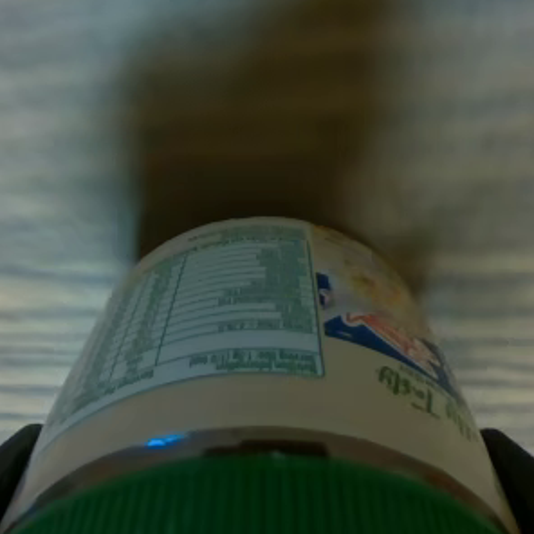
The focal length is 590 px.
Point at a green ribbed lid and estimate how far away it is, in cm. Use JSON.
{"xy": [246, 511], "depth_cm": 5.4}
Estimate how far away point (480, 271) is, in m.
0.123
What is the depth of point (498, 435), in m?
0.091
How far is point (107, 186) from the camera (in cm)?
11.5
